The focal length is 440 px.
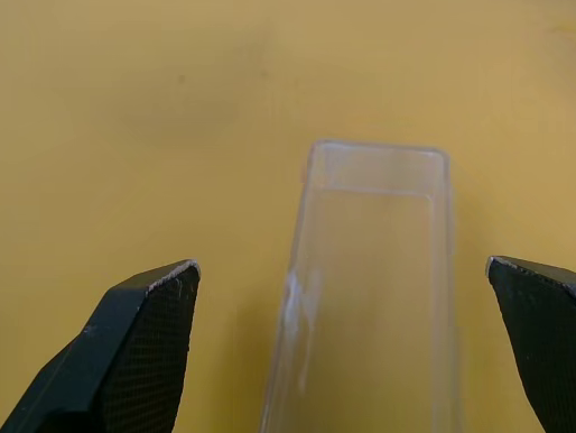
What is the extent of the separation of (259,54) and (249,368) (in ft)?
0.408

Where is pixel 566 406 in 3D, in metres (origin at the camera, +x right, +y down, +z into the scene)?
(0.045, 0.031, 0.069)

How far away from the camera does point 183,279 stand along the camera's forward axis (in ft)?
0.299

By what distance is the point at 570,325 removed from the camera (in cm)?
6.9

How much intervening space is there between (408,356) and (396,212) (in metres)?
0.043

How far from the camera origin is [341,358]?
0.101 meters

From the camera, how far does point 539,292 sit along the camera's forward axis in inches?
3.09

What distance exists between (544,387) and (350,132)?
9.5cm

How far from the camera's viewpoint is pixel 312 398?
0.095m

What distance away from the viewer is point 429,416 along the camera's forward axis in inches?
3.25

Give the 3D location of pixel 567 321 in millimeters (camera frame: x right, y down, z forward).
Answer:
(45, 17, 69)

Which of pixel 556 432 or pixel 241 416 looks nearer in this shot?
pixel 556 432

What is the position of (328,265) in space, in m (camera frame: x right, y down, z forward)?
(0.011, 0.013, 0.117)

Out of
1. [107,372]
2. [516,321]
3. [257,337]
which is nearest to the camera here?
[107,372]

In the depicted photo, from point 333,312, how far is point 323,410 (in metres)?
0.024

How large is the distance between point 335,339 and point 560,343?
1.90 inches

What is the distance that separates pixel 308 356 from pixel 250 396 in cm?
1.6

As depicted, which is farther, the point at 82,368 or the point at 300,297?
the point at 300,297

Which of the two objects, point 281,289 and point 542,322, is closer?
point 542,322

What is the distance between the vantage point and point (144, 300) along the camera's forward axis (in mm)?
71

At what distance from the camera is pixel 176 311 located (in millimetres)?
85

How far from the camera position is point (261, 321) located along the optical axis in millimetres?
111

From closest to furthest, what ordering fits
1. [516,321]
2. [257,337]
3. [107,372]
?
[107,372] < [516,321] < [257,337]
